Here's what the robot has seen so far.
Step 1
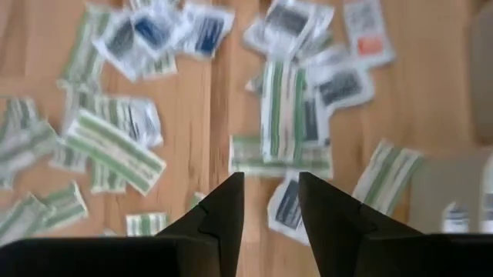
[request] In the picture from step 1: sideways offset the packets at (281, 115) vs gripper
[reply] 1.6 cm right, approximately.
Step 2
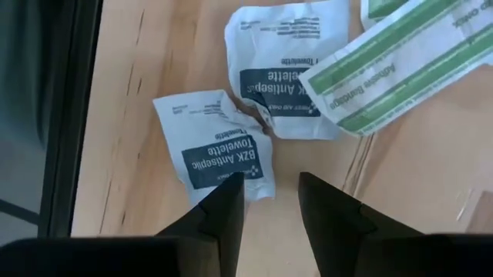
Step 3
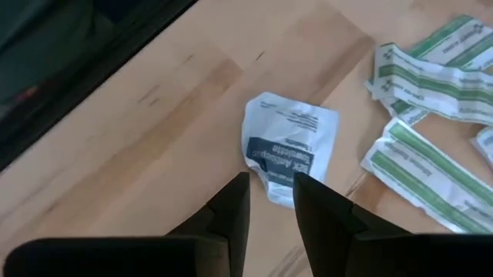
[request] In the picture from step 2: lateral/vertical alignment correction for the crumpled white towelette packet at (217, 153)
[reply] Go 2.5 cm left and 1.0 cm up.
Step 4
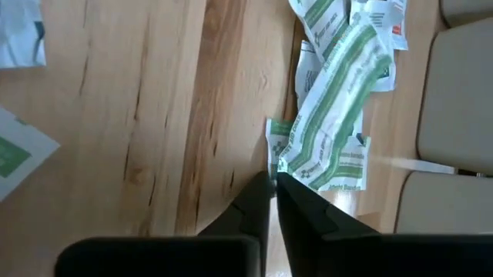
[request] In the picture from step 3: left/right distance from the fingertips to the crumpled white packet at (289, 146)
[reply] Probably 0.9 cm right.
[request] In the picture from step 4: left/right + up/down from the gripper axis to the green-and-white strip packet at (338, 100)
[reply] Just 3.2 cm right and 3.1 cm up.
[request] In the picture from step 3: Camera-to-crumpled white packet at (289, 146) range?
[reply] Its depth is about 12.8 cm.
